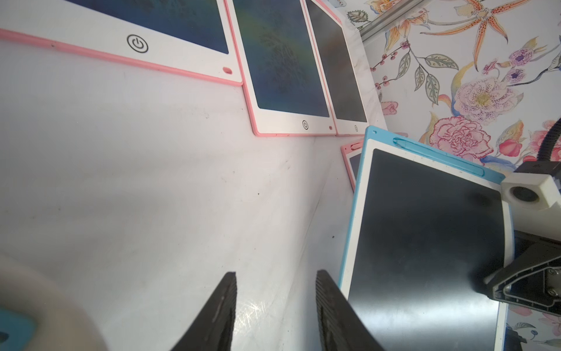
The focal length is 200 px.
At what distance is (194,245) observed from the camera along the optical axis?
0.477 ft

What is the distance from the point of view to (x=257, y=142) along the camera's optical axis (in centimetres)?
21.1

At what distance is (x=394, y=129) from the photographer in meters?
0.685

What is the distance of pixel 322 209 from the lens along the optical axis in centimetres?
27.3

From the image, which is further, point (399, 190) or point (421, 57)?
point (421, 57)

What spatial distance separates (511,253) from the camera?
8.93 inches

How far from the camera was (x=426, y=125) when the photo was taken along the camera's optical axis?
0.626 m

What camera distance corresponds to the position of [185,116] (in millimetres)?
160

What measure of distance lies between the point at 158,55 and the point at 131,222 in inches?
4.63

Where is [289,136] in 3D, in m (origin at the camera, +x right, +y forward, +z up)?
(0.014, 0.252, 0.042)

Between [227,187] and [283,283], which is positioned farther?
[283,283]

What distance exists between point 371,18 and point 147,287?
2.709 feet

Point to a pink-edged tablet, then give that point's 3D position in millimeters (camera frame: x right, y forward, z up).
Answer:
[137, 18], at (-105, 146, 107)

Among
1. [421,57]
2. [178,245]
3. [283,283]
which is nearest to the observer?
[178,245]

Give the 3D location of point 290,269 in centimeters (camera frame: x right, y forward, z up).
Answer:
(1.3, 20.8, -9.7)

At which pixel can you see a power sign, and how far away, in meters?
[138,44], 0.143 meters

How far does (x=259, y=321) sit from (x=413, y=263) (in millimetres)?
162

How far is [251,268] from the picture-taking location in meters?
0.175

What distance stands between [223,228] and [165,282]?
5.1 centimetres
